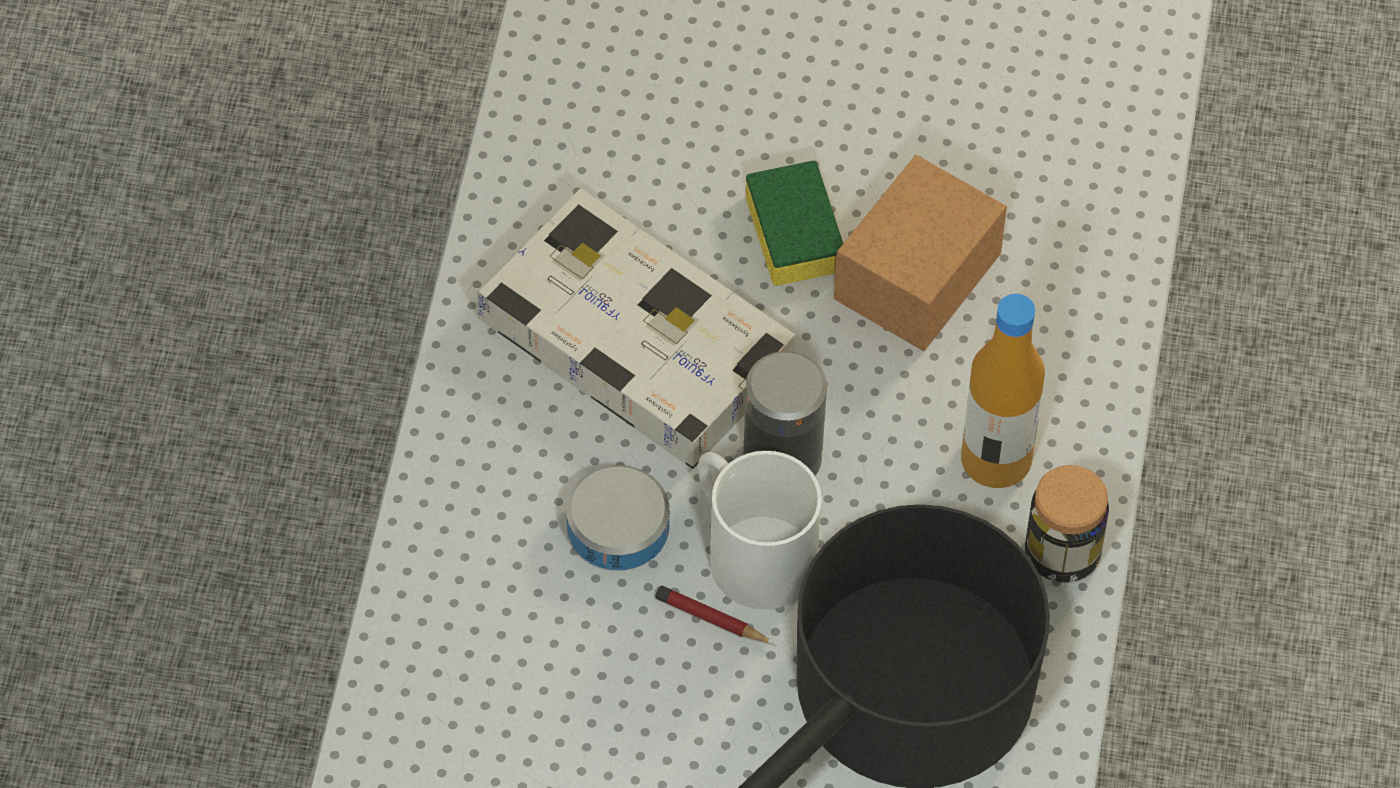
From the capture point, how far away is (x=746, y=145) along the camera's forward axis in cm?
400.1

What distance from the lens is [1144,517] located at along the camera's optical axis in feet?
15.272

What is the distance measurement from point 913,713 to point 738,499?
0.229 meters

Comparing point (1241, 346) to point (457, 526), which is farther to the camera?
point (1241, 346)

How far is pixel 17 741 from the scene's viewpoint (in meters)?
4.506

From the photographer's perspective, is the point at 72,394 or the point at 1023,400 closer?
the point at 1023,400

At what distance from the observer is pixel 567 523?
3776 millimetres

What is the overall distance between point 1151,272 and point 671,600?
52.7cm

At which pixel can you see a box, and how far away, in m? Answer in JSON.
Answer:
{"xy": [919, 252], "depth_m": 3.855}

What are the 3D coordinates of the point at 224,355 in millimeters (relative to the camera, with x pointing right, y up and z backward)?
(-491, 40, -4741)

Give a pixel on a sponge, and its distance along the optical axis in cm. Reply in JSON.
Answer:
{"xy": [794, 222], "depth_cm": 391.8}

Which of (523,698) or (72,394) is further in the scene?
(72,394)

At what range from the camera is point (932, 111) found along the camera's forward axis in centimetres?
402.2

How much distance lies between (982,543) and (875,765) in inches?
7.90

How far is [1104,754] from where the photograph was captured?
4.515 metres

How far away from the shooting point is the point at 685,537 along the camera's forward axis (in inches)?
149.46

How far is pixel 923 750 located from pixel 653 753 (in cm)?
22.7

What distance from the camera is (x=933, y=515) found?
3690mm

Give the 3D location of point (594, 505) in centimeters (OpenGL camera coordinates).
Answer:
(-8.7, -9.2, -377.0)
